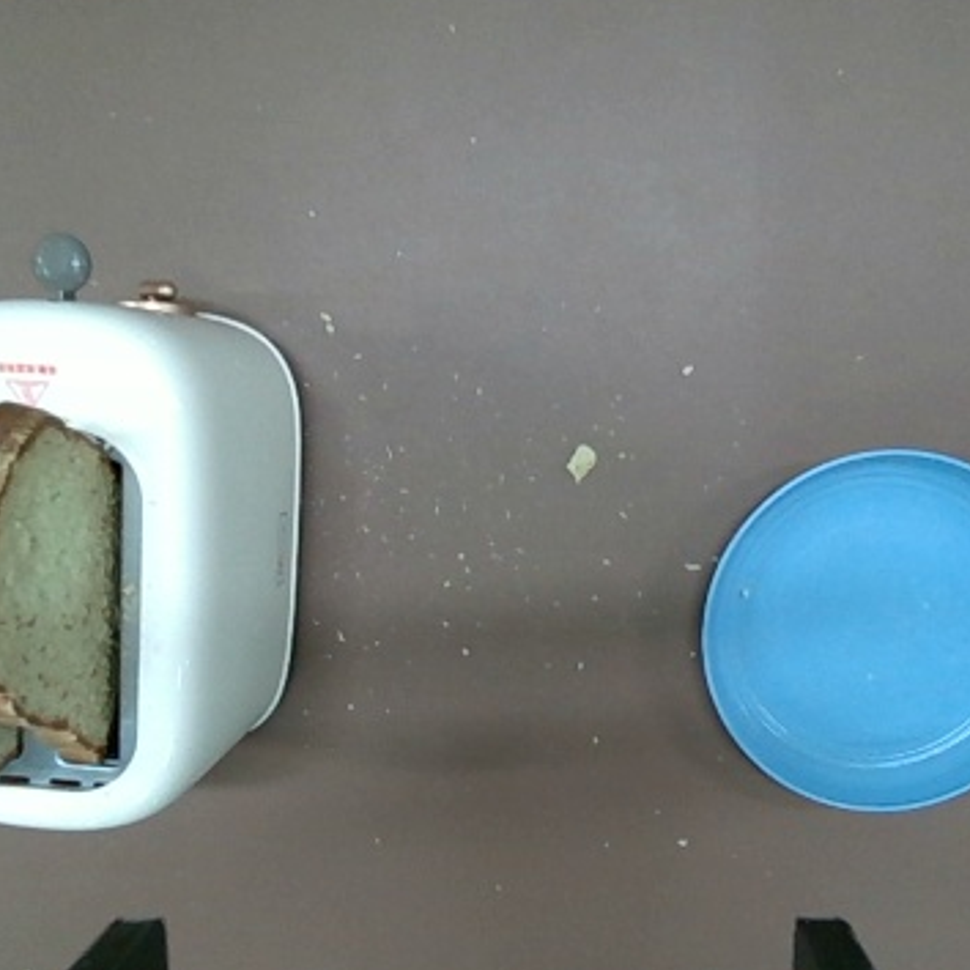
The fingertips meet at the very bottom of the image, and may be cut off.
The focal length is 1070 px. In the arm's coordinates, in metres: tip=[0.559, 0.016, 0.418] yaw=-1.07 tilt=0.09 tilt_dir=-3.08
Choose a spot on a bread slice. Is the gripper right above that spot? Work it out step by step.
Bread slice: pixel (23, 617)
Spot straight below the gripper: (563, 521)
Error right in the image: about -0.186 m
Error up in the image: about 0.002 m
Image right, in the arm's axes = (cos(yaw), sin(yaw)) = (cos(-1.07), sin(-1.07)) = (0.480, -0.877)
Image up, in the arm's axes = (-sin(yaw), cos(yaw)) = (0.877, 0.480)
Move = error right * image right + error up * image up = -0.186 * (0.480, -0.877) + 0.002 * (0.877, 0.480) = (-0.088, 0.164) m
New position = tip + move = (0.559, 0.016) + (-0.088, 0.164) = (0.471, 0.180) m
Length of the move = sqrt((-0.088)^2 + 0.164^2) = 0.186 m
Lined up (within 0.02 m)? 0.186 >= 0.02, so no
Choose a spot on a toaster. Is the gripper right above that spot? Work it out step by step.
Toaster: pixel (187, 393)
Spot straight below the gripper: (563, 521)
Error right in the image: about -0.149 m
Error up in the image: about 0.078 m
Image right, in the arm's axes = (cos(yaw), sin(yaw)) = (cos(-1.07), sin(-1.07)) = (0.480, -0.877)
Image up, in the arm's axes = (-sin(yaw), cos(yaw)) = (0.877, 0.480)
Move = error right * image right + error up * image up = -0.149 * (0.480, -0.877) + 0.078 * (0.877, 0.480) = (-0.003, 0.168) m
New position = tip + move = (0.559, 0.016) + (-0.003, 0.168) = (0.556, 0.184) m
Length of the move = sqrt((-0.003)^2 + 0.168^2) = 0.168 m
Lined up (within 0.02 m)? 0.168 >= 0.02, so no
